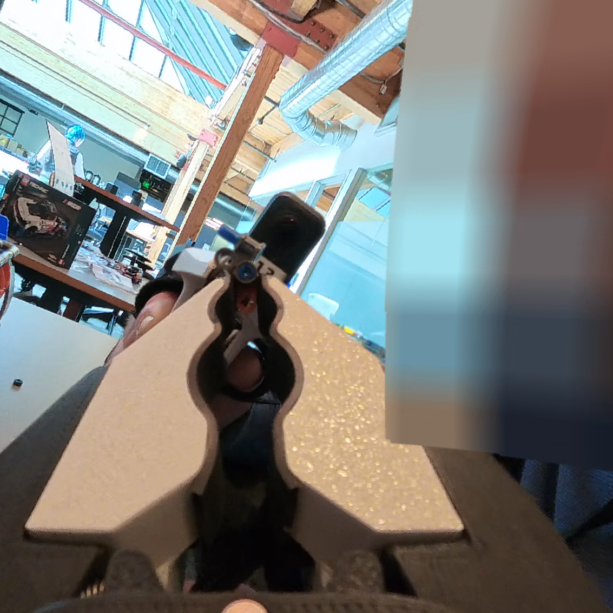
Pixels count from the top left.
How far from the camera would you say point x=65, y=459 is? ~67 millimeters.
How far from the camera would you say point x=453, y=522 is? ~66 millimeters.
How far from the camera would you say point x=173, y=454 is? ~71 millimeters.
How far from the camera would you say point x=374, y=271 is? ~4286 millimeters.
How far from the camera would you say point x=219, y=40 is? ~4922 millimeters.
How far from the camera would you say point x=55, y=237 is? ~1576 millimeters.
